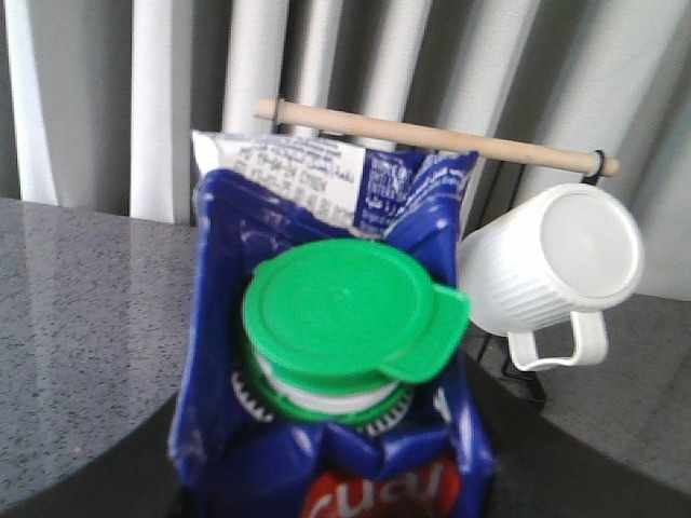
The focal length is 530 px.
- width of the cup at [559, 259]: 11.3 cm.
